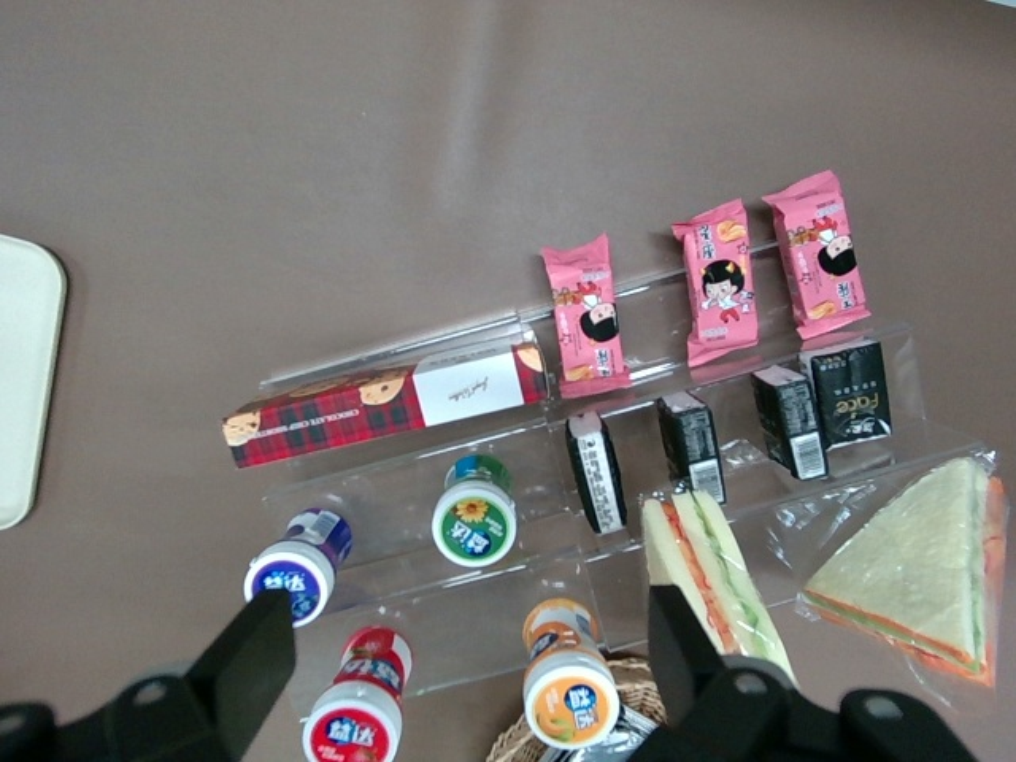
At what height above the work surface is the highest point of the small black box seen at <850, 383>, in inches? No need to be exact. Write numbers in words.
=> five inches
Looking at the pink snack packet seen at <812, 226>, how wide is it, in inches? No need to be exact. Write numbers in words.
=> two inches
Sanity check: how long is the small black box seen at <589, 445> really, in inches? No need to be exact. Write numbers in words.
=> three inches
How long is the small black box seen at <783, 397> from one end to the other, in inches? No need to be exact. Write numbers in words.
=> three inches
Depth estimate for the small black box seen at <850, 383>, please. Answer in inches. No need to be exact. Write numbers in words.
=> seventeen inches
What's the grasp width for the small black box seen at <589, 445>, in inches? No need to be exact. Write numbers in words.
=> one inch
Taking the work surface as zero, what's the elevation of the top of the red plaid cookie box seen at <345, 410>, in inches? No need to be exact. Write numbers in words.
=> four inches
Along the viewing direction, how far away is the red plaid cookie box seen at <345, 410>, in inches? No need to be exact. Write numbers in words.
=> eighteen inches
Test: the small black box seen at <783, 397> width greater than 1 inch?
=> yes
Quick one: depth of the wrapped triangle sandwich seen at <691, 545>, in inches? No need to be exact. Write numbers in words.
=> fifteen inches
